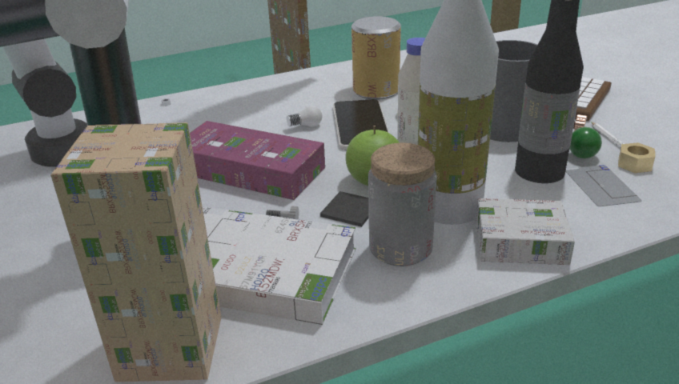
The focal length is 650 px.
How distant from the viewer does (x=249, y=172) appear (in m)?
0.768

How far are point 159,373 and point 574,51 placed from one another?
529 millimetres

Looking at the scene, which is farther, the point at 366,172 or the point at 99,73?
the point at 366,172

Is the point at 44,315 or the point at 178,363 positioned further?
the point at 44,315

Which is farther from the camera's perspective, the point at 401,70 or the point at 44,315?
the point at 401,70

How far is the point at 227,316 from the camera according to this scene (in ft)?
1.949

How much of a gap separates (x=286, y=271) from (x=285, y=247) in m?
0.038

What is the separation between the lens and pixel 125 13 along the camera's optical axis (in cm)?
55.5

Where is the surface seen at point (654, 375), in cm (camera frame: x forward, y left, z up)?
(164.8, -80.3, -46.8)

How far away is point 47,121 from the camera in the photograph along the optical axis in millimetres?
830

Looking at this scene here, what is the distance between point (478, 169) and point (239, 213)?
0.258 meters

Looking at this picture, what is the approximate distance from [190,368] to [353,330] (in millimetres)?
144

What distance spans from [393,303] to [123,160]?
28.4 centimetres

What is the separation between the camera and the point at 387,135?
2.486 feet

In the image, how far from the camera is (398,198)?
600 millimetres

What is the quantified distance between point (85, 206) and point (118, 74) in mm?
197

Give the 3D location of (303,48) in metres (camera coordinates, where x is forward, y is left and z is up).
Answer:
(2.425, 0.134, 0.539)

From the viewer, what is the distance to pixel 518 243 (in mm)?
633

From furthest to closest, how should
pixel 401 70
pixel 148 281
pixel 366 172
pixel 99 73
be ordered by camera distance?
pixel 401 70
pixel 366 172
pixel 99 73
pixel 148 281

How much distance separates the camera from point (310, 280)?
0.592 m

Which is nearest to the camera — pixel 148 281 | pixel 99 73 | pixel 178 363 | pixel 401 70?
pixel 148 281

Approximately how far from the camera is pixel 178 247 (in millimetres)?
459

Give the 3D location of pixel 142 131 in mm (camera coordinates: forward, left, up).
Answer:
(477, 145, 45)
